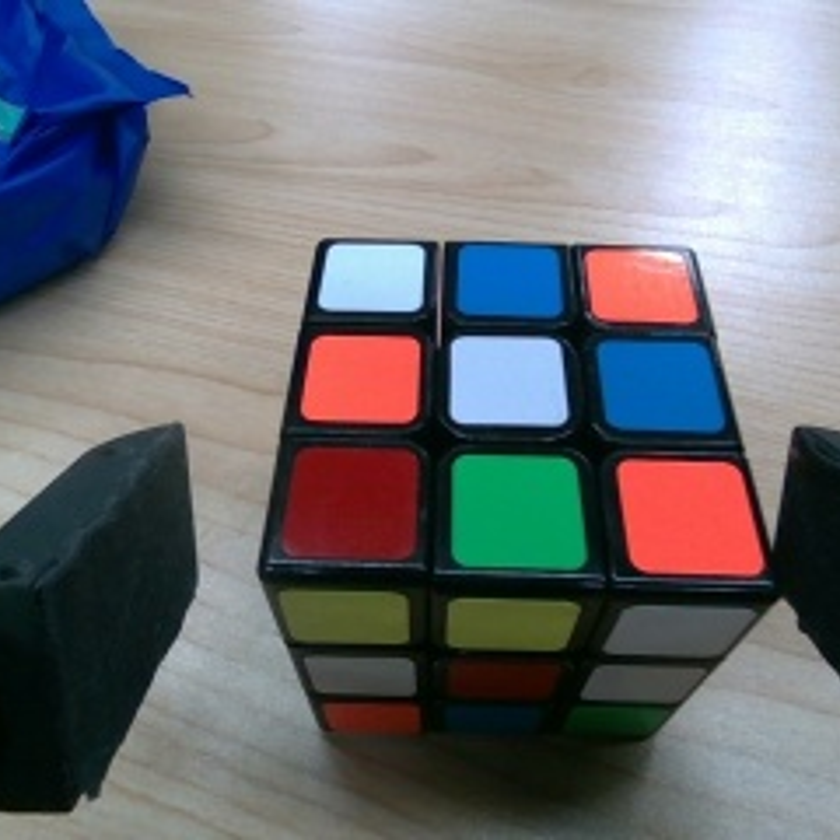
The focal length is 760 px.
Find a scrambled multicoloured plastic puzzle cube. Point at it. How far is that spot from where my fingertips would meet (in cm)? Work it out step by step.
Where the fingertips would meet: pixel (481, 478), depth ≈ 11.2 cm
Scrambled multicoloured plastic puzzle cube: pixel (512, 565), depth ≈ 7.1 cm
Forward = object depth - fingertip depth = 7.1 - 11.2 = -4.1 cm
Right of the fingertips ≈ 0.0 cm
Down from the fingertips ≈ 0.5 cm
Straight-line distance = √(forward² + right² + down²) = √((-4.1)² + 0.0² + 0.5²) = 4.1 cm
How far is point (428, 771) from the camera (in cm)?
12.1
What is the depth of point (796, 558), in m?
0.089
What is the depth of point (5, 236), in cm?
17.2
